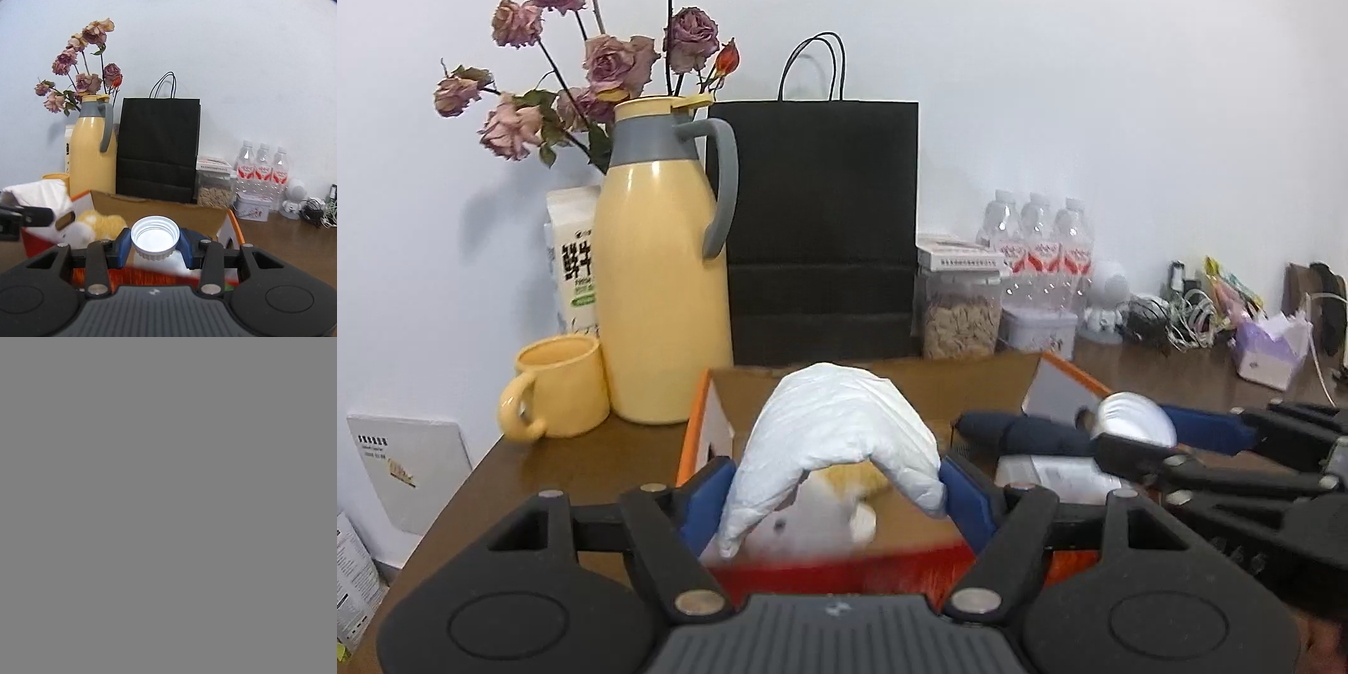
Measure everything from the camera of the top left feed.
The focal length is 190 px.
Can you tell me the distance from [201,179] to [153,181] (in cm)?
14.5

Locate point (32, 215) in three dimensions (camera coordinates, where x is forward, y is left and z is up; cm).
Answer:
(12.0, 10.7, -3.4)

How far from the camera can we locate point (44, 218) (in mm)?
134

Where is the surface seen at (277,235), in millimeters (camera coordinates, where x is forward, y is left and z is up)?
(431, -293, -168)

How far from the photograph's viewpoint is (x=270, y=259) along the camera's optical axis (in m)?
0.071

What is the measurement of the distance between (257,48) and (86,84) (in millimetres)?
603

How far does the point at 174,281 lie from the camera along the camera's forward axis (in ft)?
0.590

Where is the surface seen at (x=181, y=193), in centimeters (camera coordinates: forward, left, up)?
(57.4, -3.9, -7.5)

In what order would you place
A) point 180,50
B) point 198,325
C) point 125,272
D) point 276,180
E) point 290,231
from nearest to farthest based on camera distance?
point 198,325 < point 125,272 < point 290,231 < point 276,180 < point 180,50

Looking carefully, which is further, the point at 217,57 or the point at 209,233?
the point at 217,57

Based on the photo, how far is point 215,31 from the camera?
0.577m

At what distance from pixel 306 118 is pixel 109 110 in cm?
65.8

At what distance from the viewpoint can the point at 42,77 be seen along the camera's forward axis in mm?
764

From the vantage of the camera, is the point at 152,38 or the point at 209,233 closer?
the point at 209,233

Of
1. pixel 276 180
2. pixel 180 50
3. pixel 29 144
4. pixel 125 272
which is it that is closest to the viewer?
pixel 125 272

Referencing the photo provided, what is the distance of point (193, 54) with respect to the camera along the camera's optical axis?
61.2 centimetres

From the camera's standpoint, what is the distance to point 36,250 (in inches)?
8.35

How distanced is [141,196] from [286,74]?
0.678 meters

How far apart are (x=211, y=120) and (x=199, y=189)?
245 mm

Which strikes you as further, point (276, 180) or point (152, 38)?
point (152, 38)

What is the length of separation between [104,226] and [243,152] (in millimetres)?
496

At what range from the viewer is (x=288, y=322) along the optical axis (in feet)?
0.105

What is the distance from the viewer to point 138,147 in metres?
0.595
